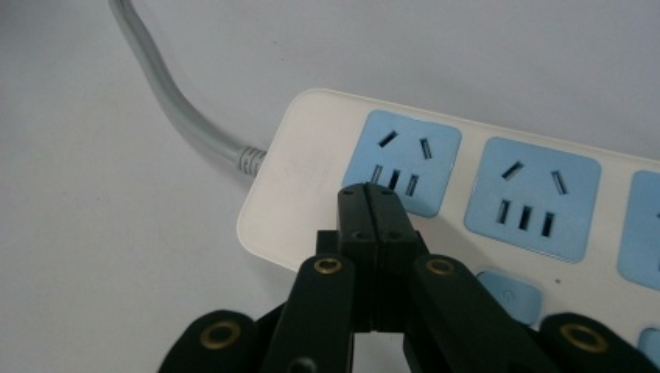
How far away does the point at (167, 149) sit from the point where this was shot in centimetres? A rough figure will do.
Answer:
18
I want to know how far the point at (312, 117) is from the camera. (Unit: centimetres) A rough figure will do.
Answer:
13
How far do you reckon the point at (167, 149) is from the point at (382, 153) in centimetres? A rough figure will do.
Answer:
12
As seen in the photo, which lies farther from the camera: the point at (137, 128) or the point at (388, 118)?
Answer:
point at (137, 128)
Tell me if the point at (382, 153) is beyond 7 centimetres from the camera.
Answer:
yep
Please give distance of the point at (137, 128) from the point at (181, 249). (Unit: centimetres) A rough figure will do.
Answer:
8
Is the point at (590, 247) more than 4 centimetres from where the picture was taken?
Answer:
yep
